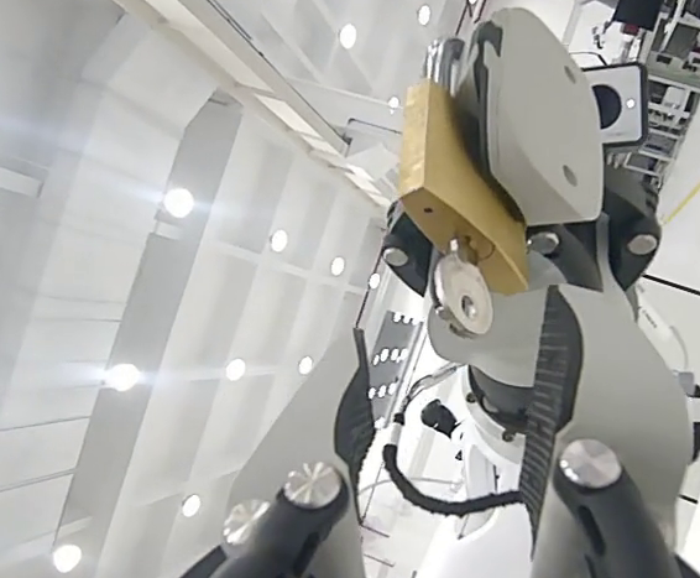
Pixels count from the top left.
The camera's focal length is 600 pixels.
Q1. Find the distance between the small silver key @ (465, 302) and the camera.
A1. approx. 0.6 ft

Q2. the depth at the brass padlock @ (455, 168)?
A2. approx. 0.6 ft

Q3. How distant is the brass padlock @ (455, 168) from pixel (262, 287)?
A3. approx. 20.2 ft

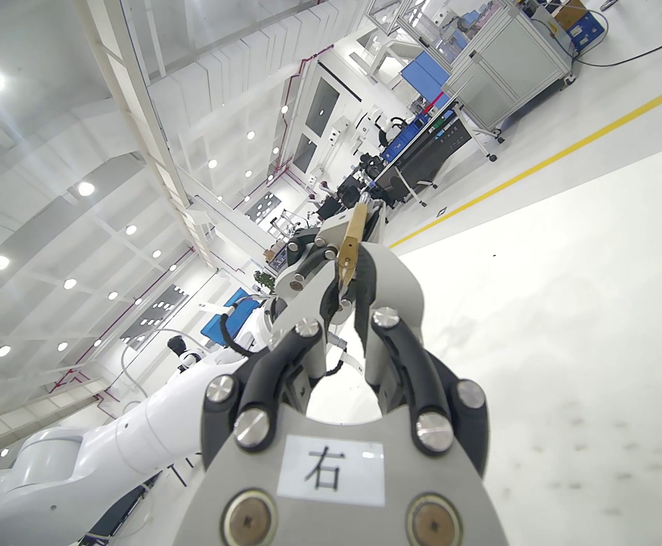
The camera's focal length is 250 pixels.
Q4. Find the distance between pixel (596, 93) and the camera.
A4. approx. 4.9 ft

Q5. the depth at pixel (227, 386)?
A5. approx. 0.2 ft

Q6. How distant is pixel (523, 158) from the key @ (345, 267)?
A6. approx. 7.7 ft

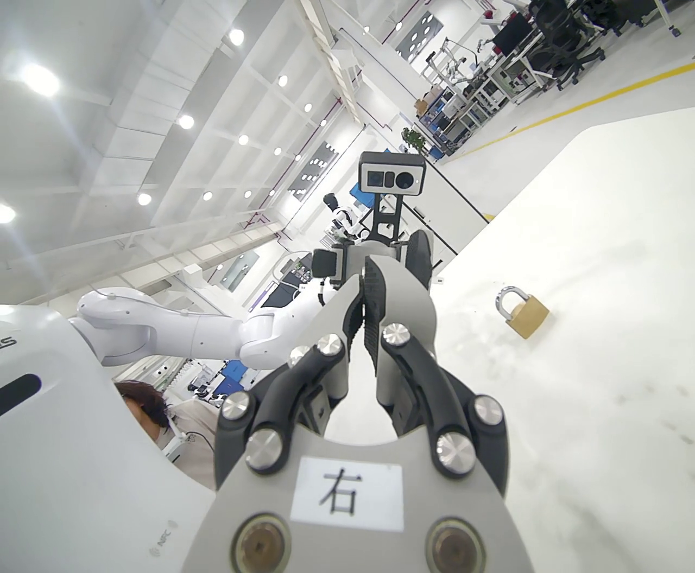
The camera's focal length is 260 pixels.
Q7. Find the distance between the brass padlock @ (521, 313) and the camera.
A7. approx. 1.0 ft

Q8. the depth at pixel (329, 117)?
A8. approx. 18.7 ft

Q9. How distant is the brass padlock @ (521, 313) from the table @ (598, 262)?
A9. approx. 0.3 ft

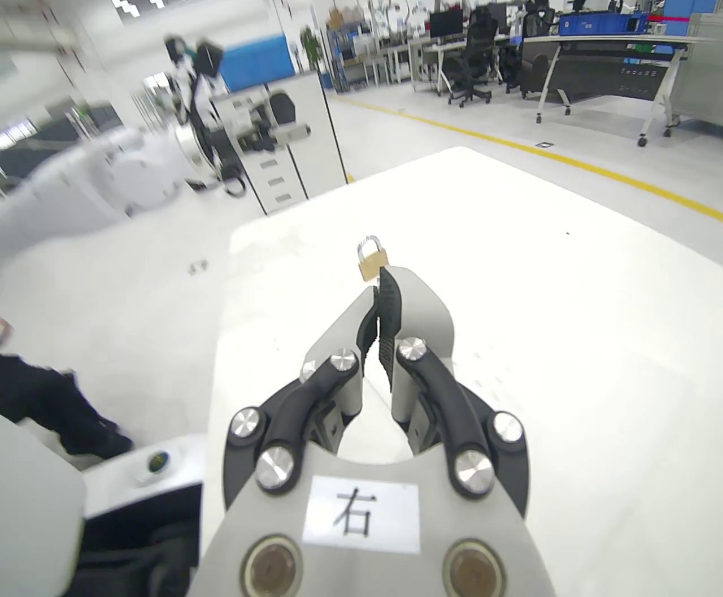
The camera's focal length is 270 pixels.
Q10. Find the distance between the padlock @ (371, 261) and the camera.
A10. approx. 1.2 ft

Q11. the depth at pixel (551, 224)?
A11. approx. 1.2 ft

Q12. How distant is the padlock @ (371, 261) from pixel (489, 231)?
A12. approx. 0.6 ft

